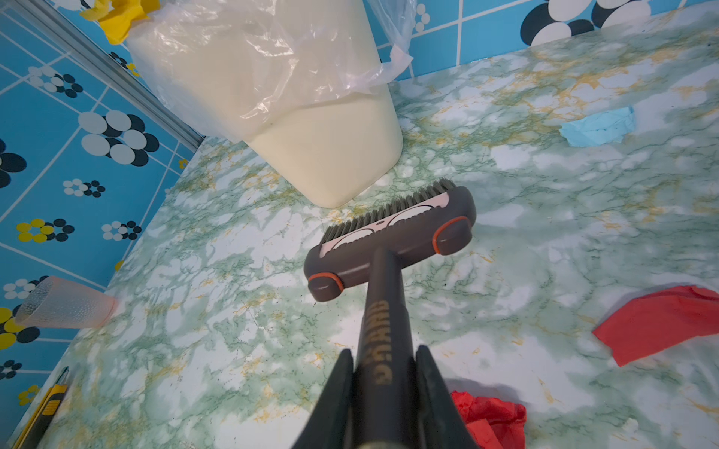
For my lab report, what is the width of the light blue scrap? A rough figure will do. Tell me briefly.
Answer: Somewhere near 37 millimetres.
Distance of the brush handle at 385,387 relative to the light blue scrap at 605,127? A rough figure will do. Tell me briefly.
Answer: About 366 millimetres apart.
